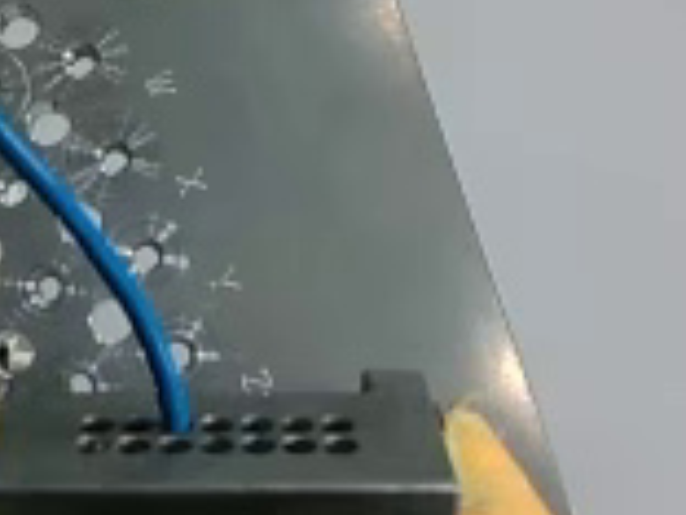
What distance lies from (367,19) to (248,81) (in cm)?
2.6

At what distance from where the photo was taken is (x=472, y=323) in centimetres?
25.8

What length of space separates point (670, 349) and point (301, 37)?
0.315 ft

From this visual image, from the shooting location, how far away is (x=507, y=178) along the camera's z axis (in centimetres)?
26.8

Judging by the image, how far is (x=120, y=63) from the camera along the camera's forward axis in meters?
0.253

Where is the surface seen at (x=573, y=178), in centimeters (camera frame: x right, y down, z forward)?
(4.6, -1.6, 27.1)

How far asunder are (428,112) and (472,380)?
52mm

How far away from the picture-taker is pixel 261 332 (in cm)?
25.2

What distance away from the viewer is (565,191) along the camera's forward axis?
270 mm

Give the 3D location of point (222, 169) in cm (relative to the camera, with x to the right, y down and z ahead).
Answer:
(-2.3, -1.7, 25.4)

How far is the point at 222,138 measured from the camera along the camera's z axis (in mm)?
254

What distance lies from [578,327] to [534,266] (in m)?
0.015

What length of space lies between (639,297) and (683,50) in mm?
50

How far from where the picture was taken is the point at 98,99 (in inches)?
9.89

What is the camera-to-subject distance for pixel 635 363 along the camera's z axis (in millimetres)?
271

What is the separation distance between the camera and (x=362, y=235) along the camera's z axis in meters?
0.256

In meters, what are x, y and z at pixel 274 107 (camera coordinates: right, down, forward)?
(-0.013, -0.029, 0.256)

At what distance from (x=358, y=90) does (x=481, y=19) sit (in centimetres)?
3.0
